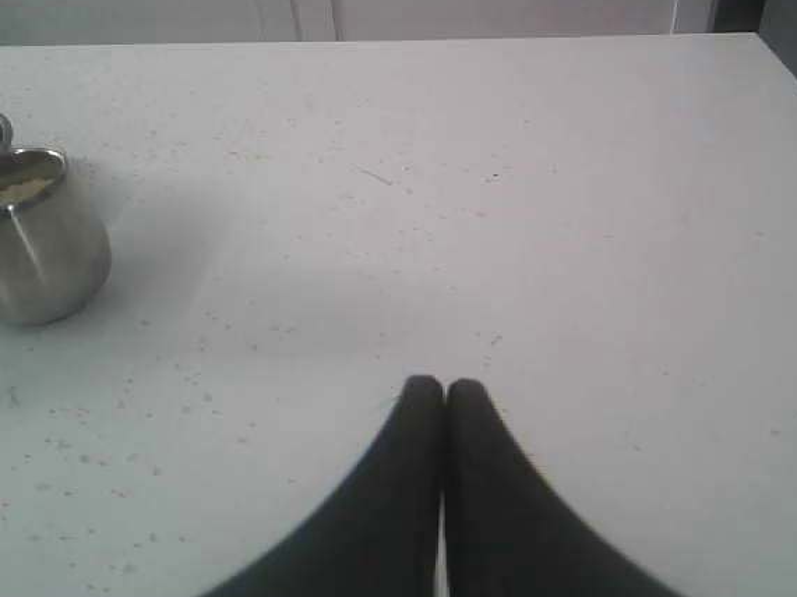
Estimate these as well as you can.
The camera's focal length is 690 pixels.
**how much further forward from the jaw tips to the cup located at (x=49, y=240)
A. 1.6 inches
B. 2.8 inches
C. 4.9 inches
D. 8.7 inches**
D

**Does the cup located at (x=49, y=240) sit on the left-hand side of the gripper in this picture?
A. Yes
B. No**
A

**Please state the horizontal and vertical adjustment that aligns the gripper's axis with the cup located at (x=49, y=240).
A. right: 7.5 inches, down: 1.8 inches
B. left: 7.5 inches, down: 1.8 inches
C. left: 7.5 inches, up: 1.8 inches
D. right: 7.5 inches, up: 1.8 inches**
B

